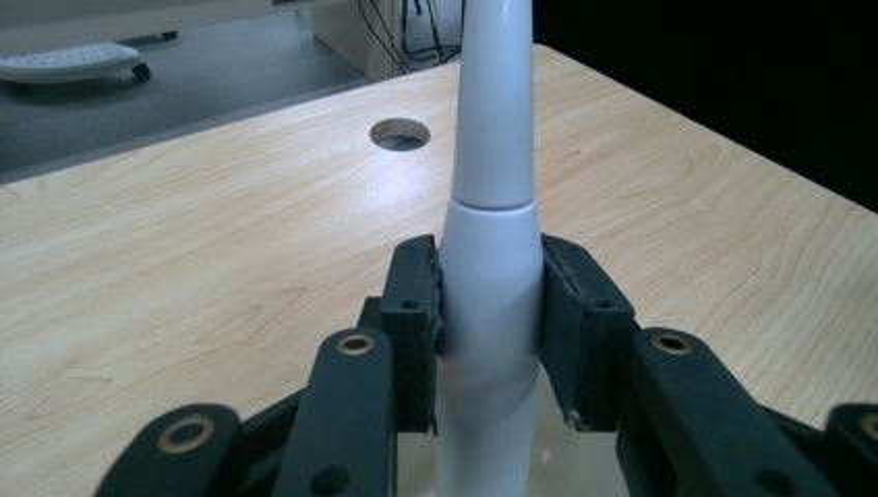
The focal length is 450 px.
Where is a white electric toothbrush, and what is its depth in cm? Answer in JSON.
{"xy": [489, 247], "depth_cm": 8.9}
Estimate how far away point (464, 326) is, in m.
0.094
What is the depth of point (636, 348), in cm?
7.0
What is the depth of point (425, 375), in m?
0.077
